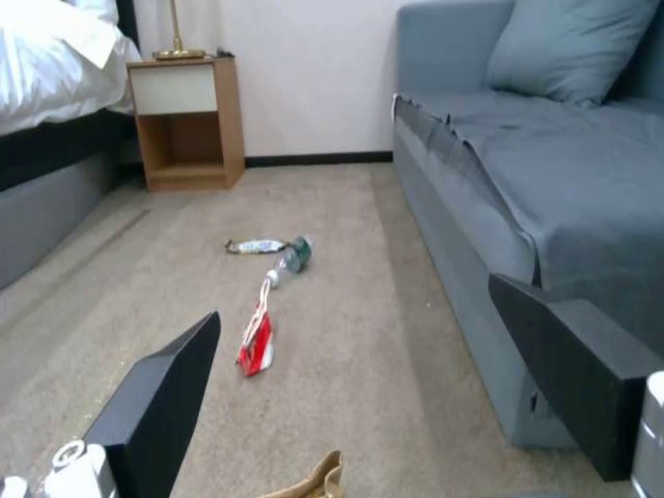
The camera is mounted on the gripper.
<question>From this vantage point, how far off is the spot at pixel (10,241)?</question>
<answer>Depth: 0.94 metres.</answer>
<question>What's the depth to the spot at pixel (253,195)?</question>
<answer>Maybe 1.48 metres.</answer>
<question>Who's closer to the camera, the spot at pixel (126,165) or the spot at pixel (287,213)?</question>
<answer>The spot at pixel (287,213) is closer.</answer>
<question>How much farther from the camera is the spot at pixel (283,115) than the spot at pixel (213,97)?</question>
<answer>Approximately 0.33 metres.</answer>
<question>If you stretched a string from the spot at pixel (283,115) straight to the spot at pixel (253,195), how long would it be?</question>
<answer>About 0.45 metres, straight-line.</answer>
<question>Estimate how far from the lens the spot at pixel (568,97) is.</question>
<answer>I'd estimate 0.97 metres.</answer>
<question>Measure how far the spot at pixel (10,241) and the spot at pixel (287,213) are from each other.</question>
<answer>The distance is about 0.82 metres.</answer>
